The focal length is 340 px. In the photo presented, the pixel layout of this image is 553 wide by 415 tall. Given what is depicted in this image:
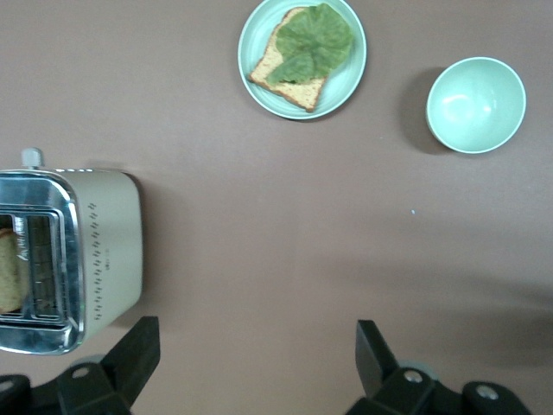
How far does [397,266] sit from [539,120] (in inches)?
12.43

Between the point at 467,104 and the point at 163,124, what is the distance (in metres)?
0.494

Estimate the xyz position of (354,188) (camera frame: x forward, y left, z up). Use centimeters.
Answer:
(55.7, -12.5, 3.8)

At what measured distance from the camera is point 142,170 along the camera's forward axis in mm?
587

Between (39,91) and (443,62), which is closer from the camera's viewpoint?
(443,62)

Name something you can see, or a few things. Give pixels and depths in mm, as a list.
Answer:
- toaster [66, 259]: 434 mm

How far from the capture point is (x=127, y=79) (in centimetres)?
56.9

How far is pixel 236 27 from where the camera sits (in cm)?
54.2

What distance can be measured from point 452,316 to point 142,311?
55.4 centimetres

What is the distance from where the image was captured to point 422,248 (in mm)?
559

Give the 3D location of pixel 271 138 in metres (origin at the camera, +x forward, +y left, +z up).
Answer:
(0.559, 0.012, 0.121)

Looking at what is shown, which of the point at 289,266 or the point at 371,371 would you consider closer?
the point at 371,371

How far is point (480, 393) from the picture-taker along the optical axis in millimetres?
95

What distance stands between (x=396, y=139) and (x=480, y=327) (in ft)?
1.150

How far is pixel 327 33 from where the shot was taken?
0.504 metres

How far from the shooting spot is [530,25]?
503mm

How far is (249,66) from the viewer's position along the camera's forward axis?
1.761ft

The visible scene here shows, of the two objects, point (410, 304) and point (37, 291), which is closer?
point (37, 291)
